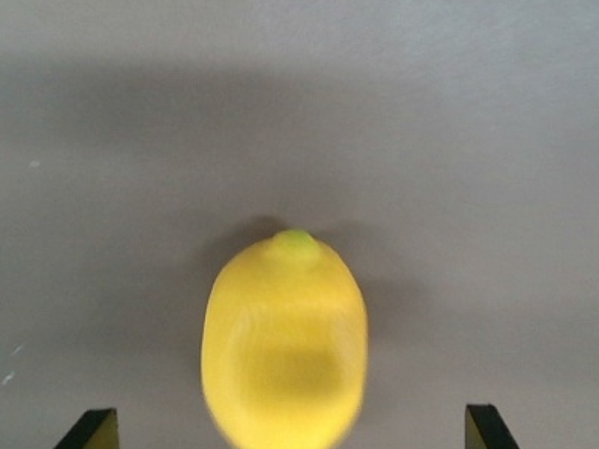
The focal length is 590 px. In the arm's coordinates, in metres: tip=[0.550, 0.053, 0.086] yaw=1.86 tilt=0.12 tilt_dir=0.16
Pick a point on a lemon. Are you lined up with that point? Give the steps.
Lemon: at (285, 337)
Spot straight below the gripper: (299, 355)
Error right in the image ≈ -0.004 m
Error up in the image ≈ 0.007 m
Image right, in the arm's axes = (cos(yaw), sin(yaw)) = (cos(1.86), sin(1.86)) = (-0.285, 0.958)
Image up, in the arm's axes = (-sin(yaw), cos(yaw)) = (-0.958, -0.285)
Move = error right × image right + error up × image up = -0.004 × (-0.285, 0.958) + 0.007 × (-0.958, -0.285) = (-0.006, -0.006) m
Goal = tip + move = (0.550, 0.053) + (-0.006, -0.006) = (0.544, 0.047) m
Length of the move = √((-0.006)² + (-0.006)²) = 0.008 m
Lined up (within 0.02 m)? 0.008 < 0.02, so yes
